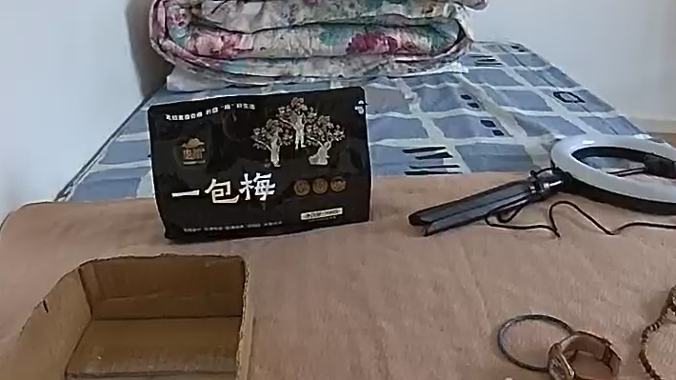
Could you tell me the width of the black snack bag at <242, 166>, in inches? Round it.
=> ~6 in
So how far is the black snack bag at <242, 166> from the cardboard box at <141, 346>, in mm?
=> ~232 mm
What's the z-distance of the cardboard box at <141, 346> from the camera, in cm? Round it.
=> ~48 cm
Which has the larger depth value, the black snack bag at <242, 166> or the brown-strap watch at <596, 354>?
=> the black snack bag
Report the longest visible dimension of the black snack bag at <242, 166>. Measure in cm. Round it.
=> ~24 cm
